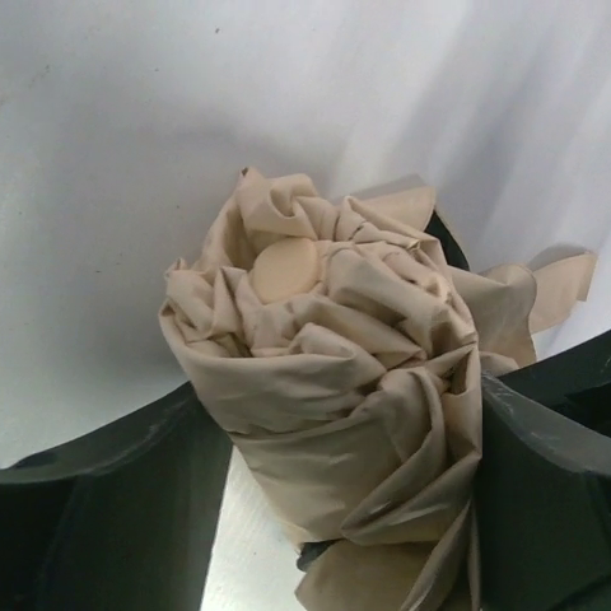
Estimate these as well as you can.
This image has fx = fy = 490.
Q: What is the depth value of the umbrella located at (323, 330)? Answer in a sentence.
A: The distance between the camera and the umbrella comes out to 10.1 cm.
